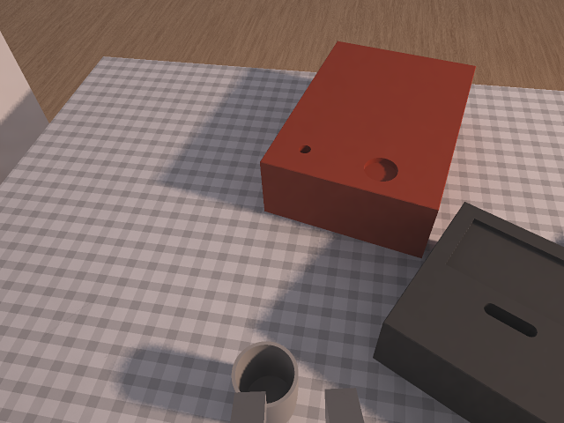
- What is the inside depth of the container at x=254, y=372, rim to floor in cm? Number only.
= 4.1
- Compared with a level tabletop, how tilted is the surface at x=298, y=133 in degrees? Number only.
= 0
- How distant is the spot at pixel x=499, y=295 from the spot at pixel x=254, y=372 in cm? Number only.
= 14.8
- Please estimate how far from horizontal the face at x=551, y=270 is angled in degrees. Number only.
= 0
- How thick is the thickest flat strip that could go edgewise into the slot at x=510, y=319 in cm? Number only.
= 0.8
